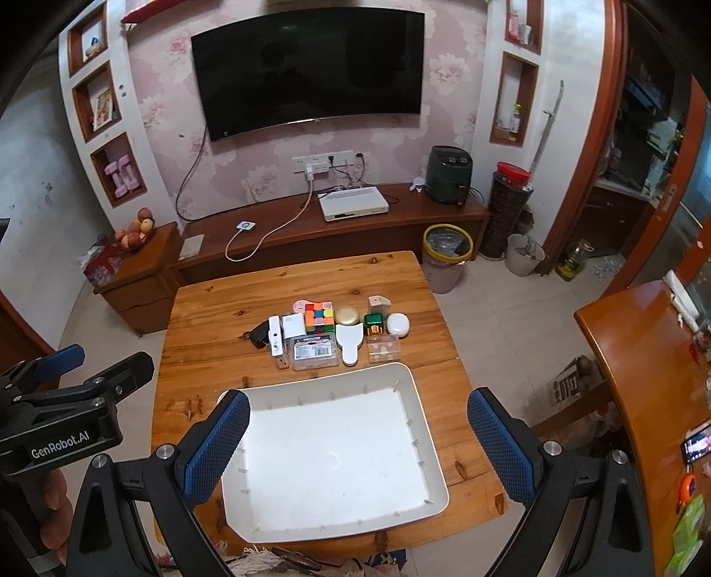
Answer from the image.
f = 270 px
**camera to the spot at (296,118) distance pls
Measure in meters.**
It's about 1.033 m away.

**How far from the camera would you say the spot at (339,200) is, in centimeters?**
The spot at (339,200) sits about 130.4 cm away.

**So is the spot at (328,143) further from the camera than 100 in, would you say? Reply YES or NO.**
NO.

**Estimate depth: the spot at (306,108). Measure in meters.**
It's about 1.005 m away.

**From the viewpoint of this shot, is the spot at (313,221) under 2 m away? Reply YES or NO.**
YES.

